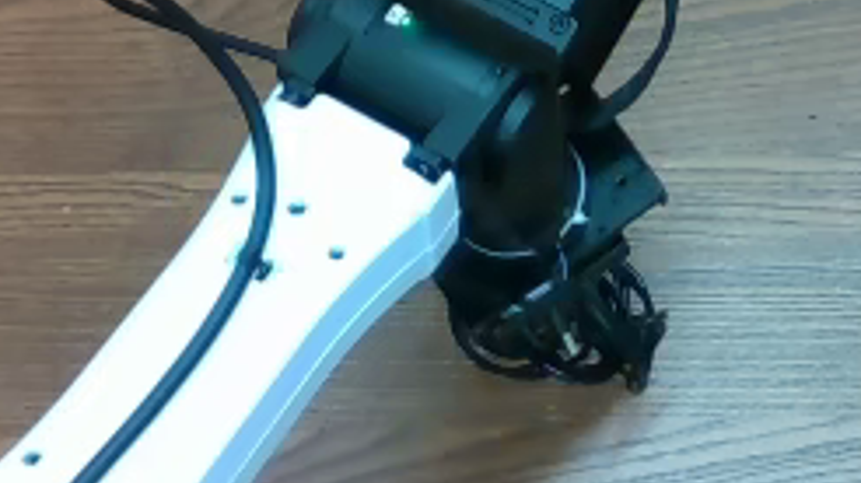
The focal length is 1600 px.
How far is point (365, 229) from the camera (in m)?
0.47
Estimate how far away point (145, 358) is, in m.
0.44
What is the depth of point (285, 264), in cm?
45.7
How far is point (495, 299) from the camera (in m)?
0.66
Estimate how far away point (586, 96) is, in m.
0.68
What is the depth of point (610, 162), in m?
0.67
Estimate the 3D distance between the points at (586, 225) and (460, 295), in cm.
6.0
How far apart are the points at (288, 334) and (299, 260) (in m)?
0.02
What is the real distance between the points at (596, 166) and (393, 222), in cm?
20.7
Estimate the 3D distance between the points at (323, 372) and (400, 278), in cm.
3.7
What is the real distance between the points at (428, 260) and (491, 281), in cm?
16.1
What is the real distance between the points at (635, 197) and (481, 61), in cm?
17.9
